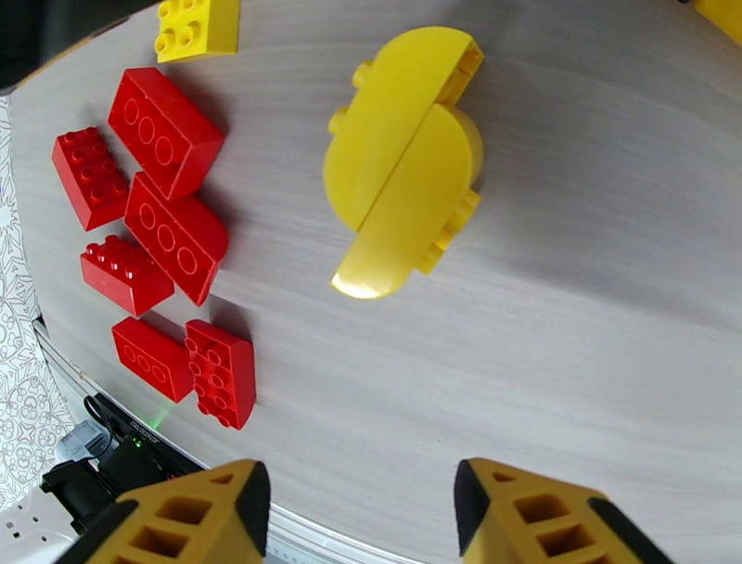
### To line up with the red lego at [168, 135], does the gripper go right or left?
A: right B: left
B: left

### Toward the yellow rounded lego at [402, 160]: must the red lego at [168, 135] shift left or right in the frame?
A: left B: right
B: right

